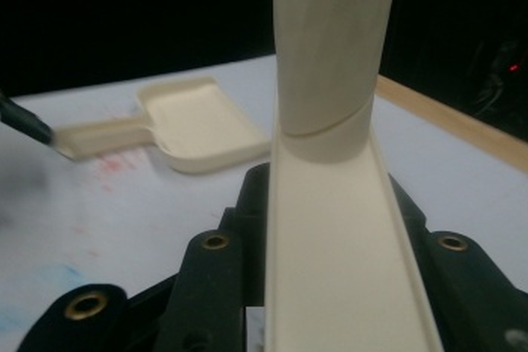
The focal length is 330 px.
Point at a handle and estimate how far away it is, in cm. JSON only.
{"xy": [86, 139], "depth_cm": 29.0}
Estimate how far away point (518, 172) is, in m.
0.315
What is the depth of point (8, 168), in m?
0.281
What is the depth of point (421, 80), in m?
1.474
